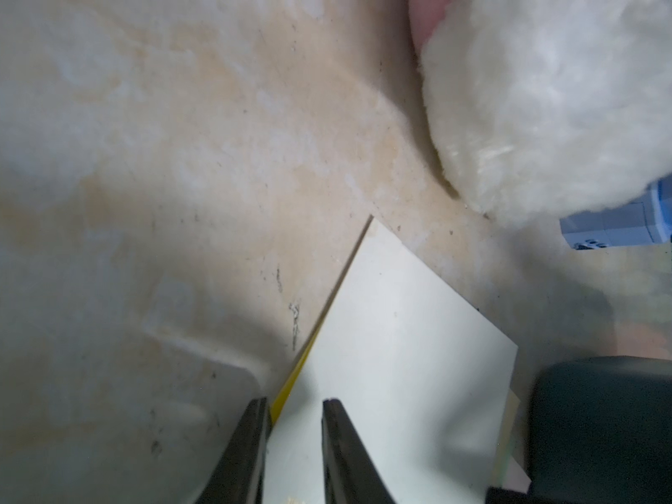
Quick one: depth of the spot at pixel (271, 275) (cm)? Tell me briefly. Around 10.1 centimetres.
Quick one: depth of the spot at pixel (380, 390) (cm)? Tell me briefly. Around 12.9 centimetres.
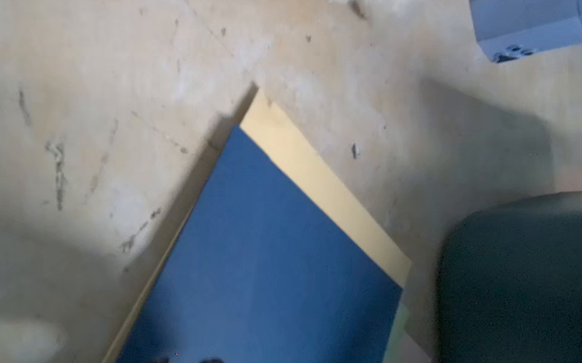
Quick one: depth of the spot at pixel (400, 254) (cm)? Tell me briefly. Around 20.5 centimetres.
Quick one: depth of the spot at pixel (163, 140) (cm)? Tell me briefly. Around 11.1 centimetres.
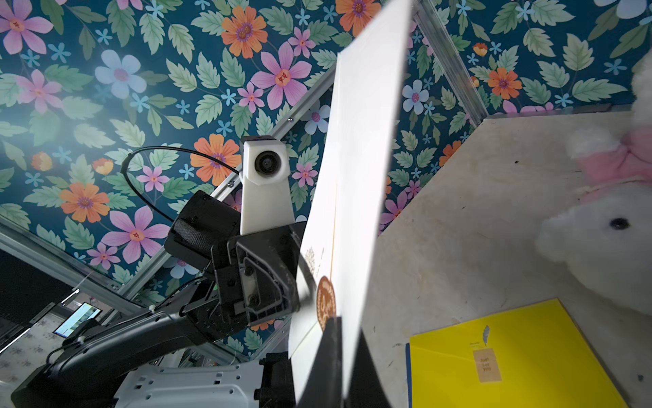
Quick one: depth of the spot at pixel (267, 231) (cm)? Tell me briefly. Around 18.5 centimetres.
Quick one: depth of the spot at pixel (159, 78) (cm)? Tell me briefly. Around 50.6 centimetres.
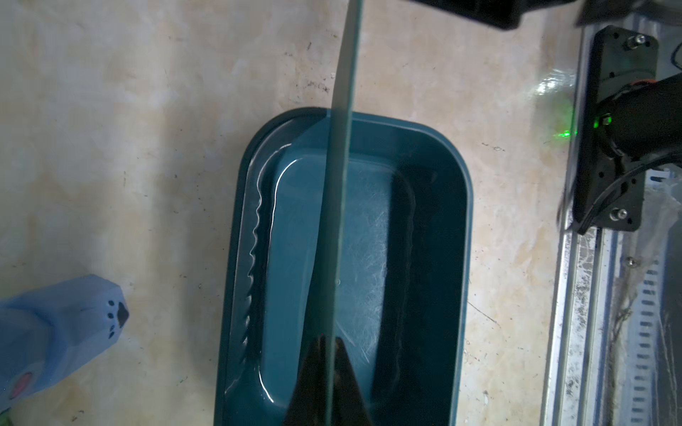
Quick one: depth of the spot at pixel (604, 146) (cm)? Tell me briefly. Around 25.0 centimetres.
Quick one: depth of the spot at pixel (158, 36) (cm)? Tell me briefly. Around 21.2 centimetres.
